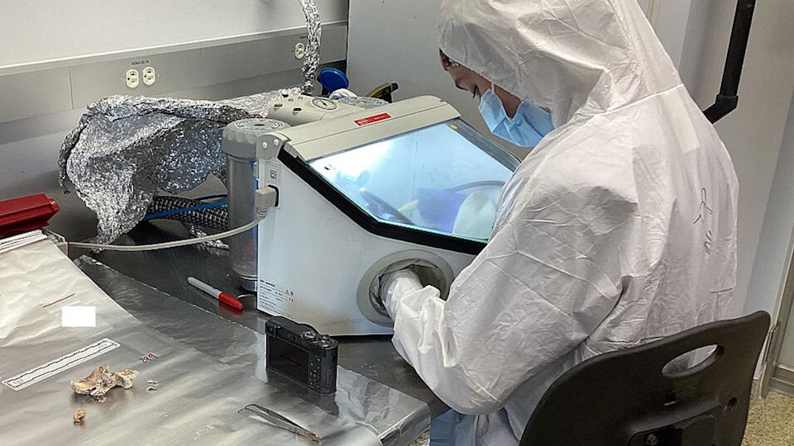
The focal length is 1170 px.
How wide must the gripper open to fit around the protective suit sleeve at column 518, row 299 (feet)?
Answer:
0.7
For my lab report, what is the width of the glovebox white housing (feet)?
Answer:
1.7
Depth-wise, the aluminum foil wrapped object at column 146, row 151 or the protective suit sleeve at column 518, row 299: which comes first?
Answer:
protective suit sleeve
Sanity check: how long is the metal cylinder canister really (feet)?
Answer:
1.1
